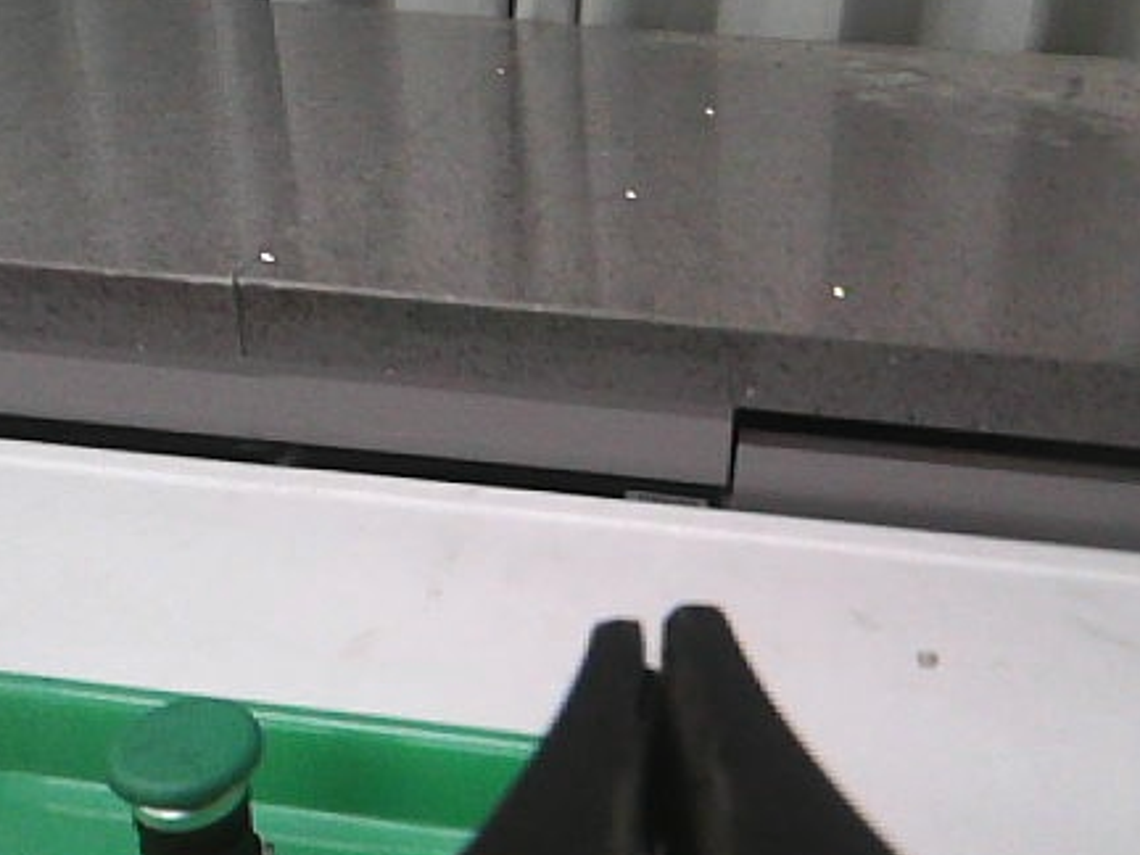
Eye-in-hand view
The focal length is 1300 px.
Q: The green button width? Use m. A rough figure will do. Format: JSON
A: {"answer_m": 0.04}
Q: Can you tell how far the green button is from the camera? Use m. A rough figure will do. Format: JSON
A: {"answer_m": 0.34}
